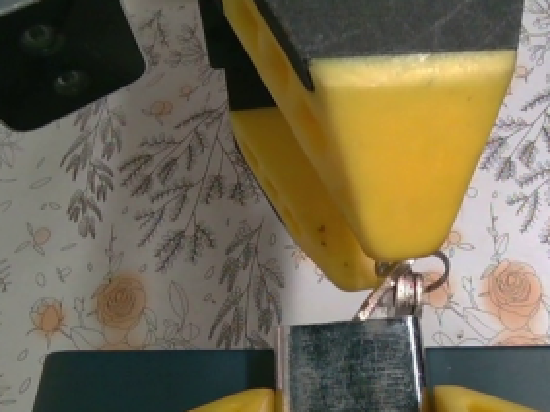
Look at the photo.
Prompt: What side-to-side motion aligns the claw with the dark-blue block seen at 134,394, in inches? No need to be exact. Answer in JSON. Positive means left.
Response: {"left_in": 2}

